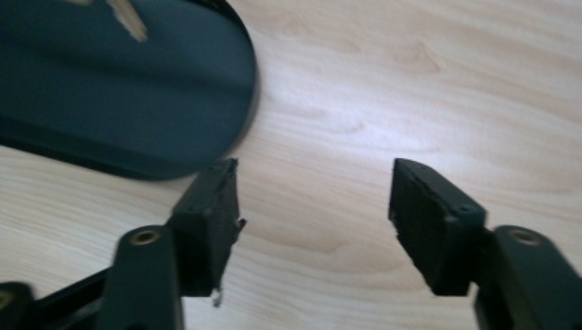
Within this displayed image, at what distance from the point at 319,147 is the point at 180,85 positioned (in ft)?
0.405

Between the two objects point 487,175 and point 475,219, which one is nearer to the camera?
point 475,219

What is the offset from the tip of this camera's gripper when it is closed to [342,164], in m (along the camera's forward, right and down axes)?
(0.131, 0.033, -0.007)

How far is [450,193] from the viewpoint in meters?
0.074

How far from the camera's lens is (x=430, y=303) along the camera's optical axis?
0.246m

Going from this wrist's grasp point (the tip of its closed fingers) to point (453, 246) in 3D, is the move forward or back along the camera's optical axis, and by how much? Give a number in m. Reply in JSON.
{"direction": "back", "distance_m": 0.045}

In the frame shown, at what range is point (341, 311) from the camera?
0.810 feet

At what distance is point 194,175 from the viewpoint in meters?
0.245

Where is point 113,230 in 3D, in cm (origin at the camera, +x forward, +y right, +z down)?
(24.6, -14.7, 5.4)

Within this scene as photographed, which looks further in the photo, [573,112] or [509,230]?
[573,112]

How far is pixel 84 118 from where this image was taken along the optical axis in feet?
0.797

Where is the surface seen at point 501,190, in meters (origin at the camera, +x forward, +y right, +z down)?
(0.243, 0.174, 0.021)

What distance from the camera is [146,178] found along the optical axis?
24.2 centimetres

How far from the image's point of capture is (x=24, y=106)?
0.796 feet

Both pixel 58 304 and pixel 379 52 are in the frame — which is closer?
pixel 58 304

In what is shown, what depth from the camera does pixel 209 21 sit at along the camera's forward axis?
23.9 cm

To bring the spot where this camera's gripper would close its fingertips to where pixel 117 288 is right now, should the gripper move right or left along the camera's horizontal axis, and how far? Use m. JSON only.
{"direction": "left", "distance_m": 0.040}

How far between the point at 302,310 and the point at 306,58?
0.207m

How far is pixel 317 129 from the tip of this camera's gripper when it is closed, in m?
0.136

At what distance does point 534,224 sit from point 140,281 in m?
0.299

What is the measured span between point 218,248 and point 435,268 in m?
0.054

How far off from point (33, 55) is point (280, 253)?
10.13 inches

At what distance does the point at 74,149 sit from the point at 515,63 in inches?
14.46

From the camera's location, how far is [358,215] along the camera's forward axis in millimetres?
245

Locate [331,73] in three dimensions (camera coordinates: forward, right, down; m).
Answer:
(0.242, 0.033, -0.074)
